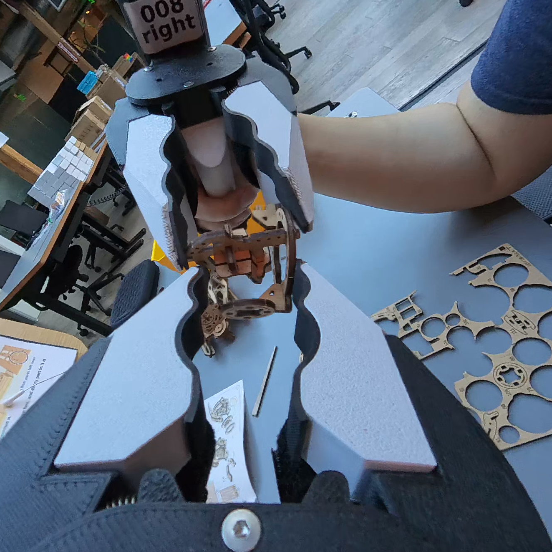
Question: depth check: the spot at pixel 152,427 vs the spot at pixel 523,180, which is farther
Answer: spot at pixel 523,180

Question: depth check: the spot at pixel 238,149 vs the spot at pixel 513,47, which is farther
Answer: spot at pixel 513,47

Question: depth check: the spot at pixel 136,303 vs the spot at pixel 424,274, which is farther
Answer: spot at pixel 136,303

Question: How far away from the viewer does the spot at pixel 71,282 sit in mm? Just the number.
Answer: 2693

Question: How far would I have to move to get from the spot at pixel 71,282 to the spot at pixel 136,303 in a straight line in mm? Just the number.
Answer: 2430

